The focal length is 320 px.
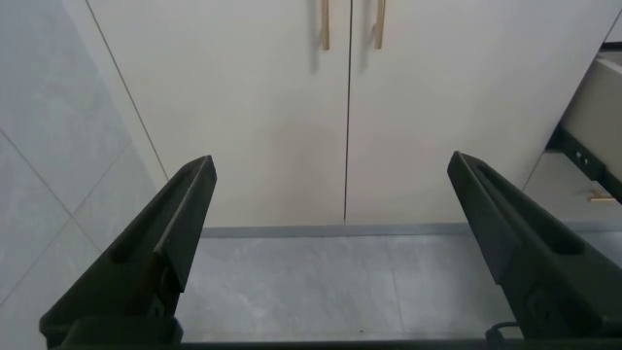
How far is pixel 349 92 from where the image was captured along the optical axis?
1.831 feet

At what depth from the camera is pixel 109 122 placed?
1.872 ft

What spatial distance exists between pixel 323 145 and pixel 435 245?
0.459 metres

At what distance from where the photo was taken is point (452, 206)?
741mm

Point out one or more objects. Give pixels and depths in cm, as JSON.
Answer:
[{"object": "cabinet doors", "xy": [355, 107], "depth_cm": 57.7}]

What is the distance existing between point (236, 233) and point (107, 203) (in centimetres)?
39.1

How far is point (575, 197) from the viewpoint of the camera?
70.5 cm

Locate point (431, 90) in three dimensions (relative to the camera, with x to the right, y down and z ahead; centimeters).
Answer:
(21.5, -15.6, 54.9)

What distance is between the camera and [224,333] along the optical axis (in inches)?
28.30

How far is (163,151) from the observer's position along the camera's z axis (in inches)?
25.96

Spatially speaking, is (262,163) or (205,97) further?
(262,163)

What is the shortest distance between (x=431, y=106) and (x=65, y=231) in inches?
25.22

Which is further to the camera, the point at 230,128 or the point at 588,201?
the point at 588,201

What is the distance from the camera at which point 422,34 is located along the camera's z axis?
1.598 ft

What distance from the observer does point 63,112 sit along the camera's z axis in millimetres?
474

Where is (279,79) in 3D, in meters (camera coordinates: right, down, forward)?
(-0.051, -0.174, 0.545)

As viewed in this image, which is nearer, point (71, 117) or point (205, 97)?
point (71, 117)

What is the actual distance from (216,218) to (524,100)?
70.5 cm
